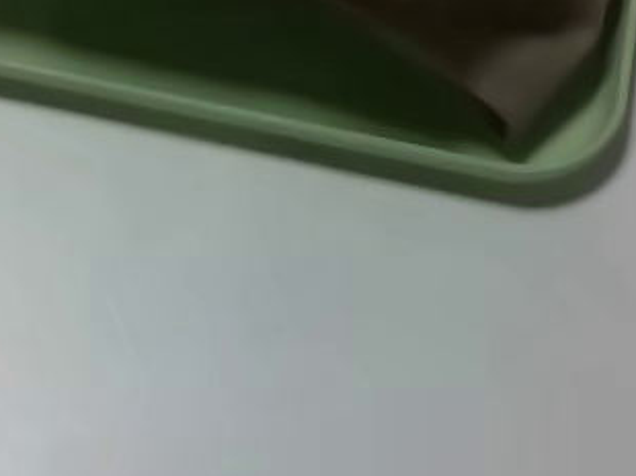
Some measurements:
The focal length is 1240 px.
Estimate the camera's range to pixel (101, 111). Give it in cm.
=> Close to 38.0 centimetres.
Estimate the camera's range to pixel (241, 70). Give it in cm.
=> Close to 38.5 centimetres.
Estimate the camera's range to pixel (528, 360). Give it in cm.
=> Close to 35.5 centimetres.
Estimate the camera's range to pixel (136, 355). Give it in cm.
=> Close to 34.7 centimetres.
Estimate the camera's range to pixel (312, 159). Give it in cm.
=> Close to 37.8 centimetres.
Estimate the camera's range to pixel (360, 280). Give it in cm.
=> Close to 36.2 centimetres.
